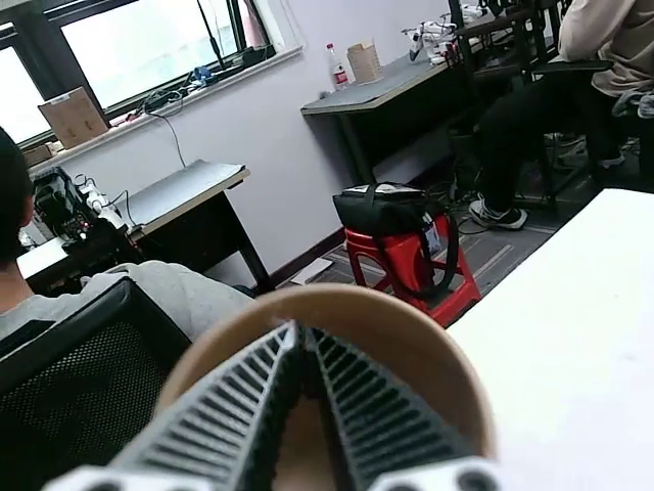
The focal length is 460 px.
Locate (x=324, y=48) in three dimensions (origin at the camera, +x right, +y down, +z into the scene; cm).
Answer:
(3.7, -94.8, 230.6)

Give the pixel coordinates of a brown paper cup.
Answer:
(408, 338)

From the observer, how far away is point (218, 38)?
2170 millimetres

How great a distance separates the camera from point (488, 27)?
1.66 metres

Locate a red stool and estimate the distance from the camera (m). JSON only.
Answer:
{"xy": [408, 271], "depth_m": 1.418}

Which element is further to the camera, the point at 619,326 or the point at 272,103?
the point at 272,103

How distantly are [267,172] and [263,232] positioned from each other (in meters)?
0.30

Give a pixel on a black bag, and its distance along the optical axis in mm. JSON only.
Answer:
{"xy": [393, 211], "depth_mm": 1359}

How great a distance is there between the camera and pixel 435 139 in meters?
2.53

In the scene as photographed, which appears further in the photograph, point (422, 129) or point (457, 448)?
point (422, 129)

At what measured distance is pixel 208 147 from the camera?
6.904 ft

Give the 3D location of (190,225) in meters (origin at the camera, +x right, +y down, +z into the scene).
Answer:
(-0.432, -0.051, 1.592)

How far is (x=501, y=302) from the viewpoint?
48.5 centimetres

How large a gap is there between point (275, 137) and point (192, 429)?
225.3cm

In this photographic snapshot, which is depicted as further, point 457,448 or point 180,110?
point 180,110

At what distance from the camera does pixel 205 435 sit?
0.09 m

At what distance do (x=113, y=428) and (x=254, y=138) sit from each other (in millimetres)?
1847

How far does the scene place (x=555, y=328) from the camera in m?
0.43

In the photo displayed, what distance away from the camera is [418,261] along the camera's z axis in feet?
4.67

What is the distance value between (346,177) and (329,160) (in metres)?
0.14
